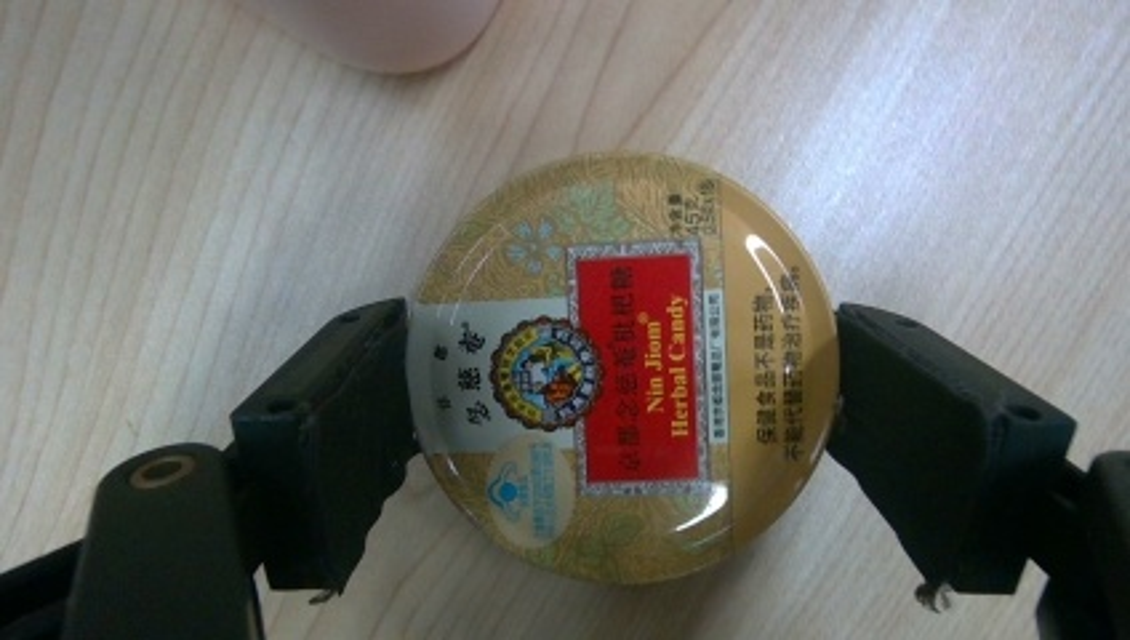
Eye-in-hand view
The round candy tin has a width of 6 cm.
